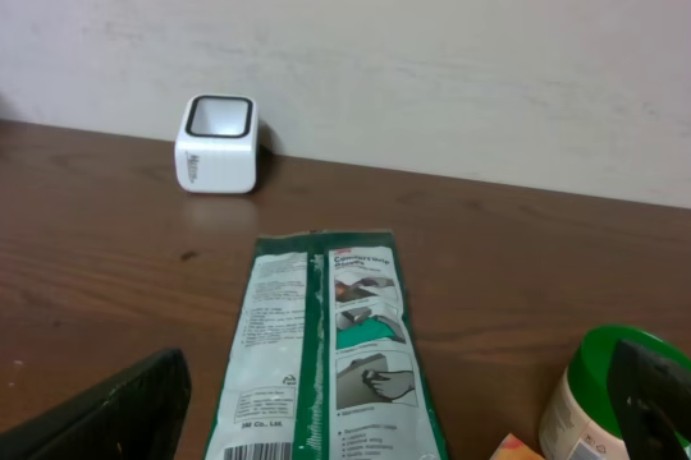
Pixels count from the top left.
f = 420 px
To shrink the gap between the flat green-and-white packet @ (329, 358) and the green-lidded jar, which way in the picture should the flat green-and-white packet @ (329, 358) be slid, left or right? Right
Which side, left or right, should the arm veer to avoid clipping the green-lidded jar? Left
Where should a robot be, left or right of the white barcode scanner, to push it away from the side edge of the picture it's nearest? Left
Of the white barcode scanner or the flat green-and-white packet @ (329, 358), which would a left-moving sweep hit last? The white barcode scanner
Flicking between left and right images of a stereo camera here, which would appear to jump more: the green-lidded jar or the white barcode scanner? The green-lidded jar
